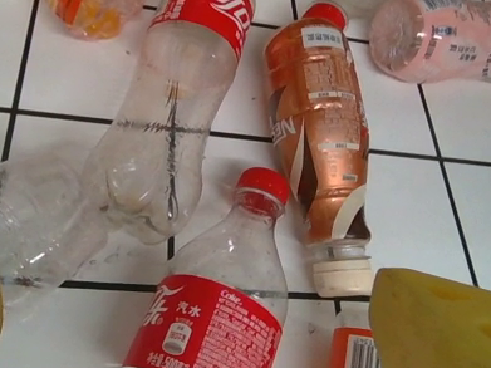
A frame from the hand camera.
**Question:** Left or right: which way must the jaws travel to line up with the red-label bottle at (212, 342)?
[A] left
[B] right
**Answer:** B

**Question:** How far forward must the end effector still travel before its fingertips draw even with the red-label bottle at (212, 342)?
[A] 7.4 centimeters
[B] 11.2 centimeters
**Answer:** A

